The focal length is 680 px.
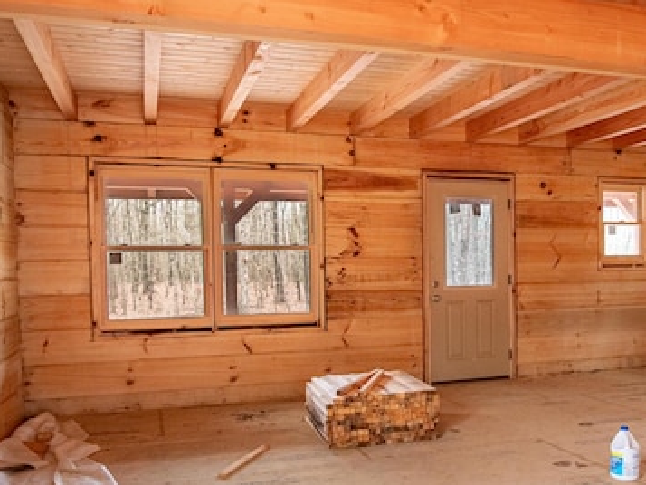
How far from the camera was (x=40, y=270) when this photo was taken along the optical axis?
551 centimetres

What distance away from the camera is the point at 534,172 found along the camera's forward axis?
6610mm

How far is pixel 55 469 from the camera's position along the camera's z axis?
3.99 meters

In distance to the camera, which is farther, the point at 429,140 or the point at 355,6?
the point at 429,140

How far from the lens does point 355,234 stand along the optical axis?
20.0 ft

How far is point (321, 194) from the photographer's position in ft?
19.8

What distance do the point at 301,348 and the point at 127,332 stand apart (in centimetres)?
139

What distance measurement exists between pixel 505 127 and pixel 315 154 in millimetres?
1646

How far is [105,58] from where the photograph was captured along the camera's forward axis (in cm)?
462

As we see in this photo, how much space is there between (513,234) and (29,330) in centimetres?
425

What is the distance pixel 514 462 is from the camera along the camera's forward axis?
3721 millimetres

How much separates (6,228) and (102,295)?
0.86 meters

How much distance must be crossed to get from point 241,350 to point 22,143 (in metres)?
2.26

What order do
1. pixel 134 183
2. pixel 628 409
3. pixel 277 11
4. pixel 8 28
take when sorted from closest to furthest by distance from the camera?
pixel 277 11 < pixel 8 28 < pixel 628 409 < pixel 134 183

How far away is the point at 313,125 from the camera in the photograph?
6.03 m

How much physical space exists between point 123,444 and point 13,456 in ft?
2.16

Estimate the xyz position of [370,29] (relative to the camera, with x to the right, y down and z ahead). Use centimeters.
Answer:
(20, -87, 287)

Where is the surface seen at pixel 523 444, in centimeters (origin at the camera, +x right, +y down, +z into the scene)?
(126, 127, 409)

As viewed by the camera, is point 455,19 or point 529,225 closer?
point 455,19

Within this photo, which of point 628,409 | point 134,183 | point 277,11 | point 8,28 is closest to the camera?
point 277,11

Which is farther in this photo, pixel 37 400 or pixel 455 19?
pixel 37 400

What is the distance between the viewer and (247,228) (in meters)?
5.94

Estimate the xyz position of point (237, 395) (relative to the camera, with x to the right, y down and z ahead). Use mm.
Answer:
(-701, 1289, 5791)
